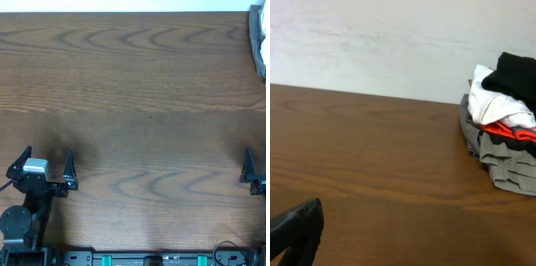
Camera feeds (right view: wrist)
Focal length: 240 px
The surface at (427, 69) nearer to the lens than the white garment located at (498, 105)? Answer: nope
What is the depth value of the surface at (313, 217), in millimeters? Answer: 93 mm
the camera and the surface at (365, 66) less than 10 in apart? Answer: nope
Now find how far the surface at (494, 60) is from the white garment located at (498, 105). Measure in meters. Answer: 0.235 m
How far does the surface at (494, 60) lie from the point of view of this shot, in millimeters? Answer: 535 mm
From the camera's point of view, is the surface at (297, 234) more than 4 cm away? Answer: yep
